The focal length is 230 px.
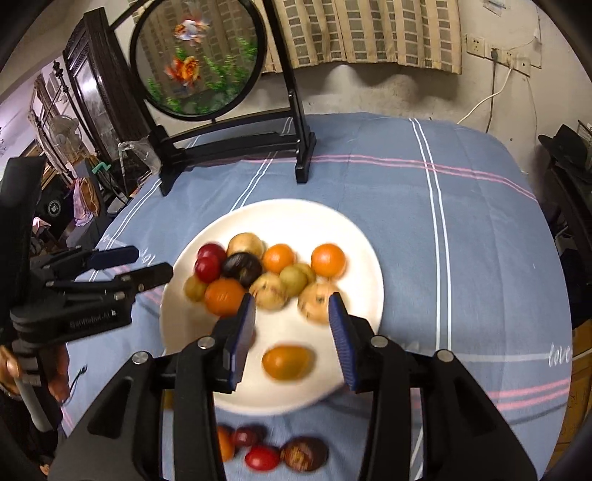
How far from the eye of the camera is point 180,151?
48.9 centimetres

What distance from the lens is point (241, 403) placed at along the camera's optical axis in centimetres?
16.4

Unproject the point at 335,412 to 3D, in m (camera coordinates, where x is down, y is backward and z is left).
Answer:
(0.156, -0.163, -0.039)

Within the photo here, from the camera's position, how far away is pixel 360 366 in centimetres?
6.9

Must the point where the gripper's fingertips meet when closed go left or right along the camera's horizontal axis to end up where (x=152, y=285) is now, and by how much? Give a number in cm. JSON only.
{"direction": "left", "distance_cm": 10.4}

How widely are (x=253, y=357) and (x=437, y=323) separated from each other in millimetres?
192

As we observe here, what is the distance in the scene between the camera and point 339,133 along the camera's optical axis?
434 mm

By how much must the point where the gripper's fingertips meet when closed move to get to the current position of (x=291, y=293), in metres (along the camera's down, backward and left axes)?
(0.016, -0.095, 0.003)

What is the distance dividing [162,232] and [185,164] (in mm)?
208

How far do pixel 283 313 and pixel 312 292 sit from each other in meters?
0.048

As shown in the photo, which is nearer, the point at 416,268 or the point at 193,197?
the point at 416,268

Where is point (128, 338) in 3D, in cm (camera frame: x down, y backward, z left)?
(14.4, -25.1, 24.5)

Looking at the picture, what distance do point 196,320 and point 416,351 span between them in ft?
0.806

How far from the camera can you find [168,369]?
2.57 inches

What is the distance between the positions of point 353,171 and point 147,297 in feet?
1.252

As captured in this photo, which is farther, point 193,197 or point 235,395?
point 193,197

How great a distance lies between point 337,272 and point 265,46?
0.346m

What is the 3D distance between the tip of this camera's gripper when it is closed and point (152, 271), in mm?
108

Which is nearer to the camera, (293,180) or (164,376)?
(164,376)

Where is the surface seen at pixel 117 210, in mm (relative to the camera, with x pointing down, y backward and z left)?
(-301, -1689, 1675)

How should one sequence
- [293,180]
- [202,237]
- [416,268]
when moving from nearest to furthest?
[416,268] → [202,237] → [293,180]

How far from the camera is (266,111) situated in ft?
1.186

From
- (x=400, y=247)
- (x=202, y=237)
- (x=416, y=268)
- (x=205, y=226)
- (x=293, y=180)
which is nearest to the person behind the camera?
(x=416, y=268)

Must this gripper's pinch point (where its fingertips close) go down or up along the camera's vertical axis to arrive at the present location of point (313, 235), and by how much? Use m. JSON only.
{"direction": "up", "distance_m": 0.044}

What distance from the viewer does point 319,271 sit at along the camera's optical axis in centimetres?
23.0

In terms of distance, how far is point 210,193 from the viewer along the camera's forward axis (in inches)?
16.00

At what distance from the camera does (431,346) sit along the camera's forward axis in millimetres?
173
